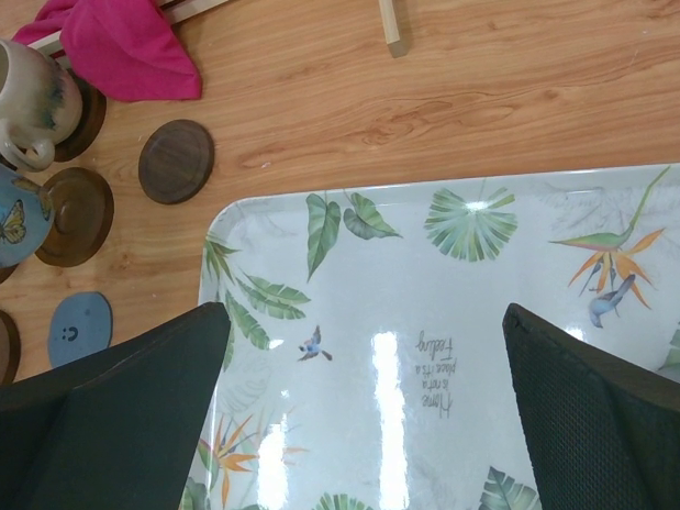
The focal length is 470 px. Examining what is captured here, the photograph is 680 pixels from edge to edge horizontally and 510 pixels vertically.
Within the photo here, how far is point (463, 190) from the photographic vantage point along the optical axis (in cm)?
36.6

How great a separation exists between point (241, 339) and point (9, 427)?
1.197 feet

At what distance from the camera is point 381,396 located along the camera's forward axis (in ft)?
1.202

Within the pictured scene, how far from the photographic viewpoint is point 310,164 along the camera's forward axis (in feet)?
1.434

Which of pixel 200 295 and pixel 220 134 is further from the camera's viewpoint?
pixel 220 134

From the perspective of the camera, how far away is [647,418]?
6.5cm

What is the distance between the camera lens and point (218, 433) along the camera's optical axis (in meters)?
0.420

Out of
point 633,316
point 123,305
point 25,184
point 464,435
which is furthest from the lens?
point 123,305

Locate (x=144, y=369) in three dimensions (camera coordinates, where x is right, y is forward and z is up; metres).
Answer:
(-0.041, 0.103, -0.024)

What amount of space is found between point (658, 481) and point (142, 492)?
0.097 m

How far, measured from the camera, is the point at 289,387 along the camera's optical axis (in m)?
0.400

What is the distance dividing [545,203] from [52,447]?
0.342 metres

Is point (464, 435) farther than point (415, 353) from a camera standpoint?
No

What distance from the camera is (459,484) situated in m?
0.333

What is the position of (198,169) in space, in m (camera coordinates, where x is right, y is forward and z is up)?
(-0.138, 0.478, 0.084)

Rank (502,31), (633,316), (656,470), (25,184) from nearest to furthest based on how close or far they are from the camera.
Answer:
(656,470) < (633,316) < (502,31) < (25,184)

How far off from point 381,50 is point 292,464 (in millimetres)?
369

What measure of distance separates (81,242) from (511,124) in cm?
44.3

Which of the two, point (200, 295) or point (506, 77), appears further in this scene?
point (200, 295)

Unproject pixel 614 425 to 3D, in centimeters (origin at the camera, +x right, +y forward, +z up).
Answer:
(4.5, 7.4, -2.8)

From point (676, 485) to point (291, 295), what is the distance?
1.200 ft

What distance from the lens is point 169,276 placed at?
476mm

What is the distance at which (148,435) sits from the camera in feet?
0.344
